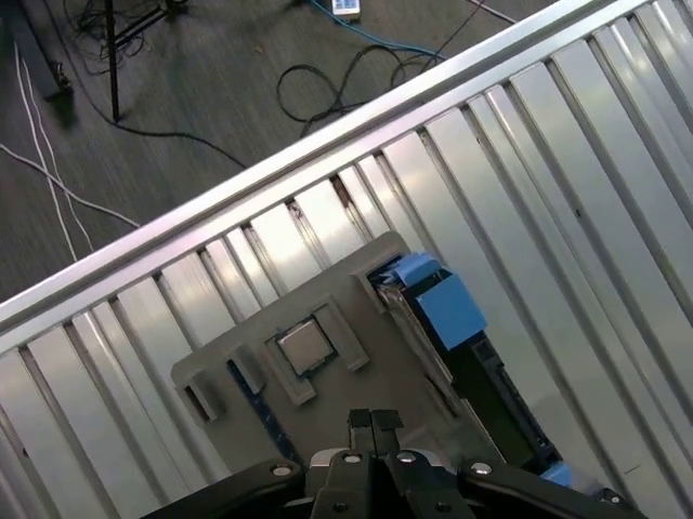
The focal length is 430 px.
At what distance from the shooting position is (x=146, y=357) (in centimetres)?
33.8

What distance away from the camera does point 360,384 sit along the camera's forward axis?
12.92 inches

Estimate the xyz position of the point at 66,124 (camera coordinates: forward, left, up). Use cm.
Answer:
(118.4, 77.3, 38.9)

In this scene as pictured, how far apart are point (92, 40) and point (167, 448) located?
127.2 cm

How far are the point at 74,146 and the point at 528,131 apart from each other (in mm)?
1249

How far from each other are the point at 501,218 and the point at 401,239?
85 mm

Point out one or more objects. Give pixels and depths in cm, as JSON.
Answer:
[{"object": "slats", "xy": [606, 174], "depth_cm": 34.8}]

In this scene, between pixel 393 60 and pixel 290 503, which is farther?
pixel 393 60

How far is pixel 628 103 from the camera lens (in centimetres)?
34.9

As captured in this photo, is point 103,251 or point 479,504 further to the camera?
point 103,251

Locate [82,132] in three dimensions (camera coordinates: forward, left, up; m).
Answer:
(1.185, 0.727, 0.368)

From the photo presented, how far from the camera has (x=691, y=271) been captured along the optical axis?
0.345 meters

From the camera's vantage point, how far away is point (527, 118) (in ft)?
1.149

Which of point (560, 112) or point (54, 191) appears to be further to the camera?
point (54, 191)

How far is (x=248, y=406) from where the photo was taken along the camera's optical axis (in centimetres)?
32.7

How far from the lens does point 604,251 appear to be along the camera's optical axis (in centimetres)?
34.6

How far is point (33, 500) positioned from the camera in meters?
0.332

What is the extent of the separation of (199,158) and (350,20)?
0.576 m
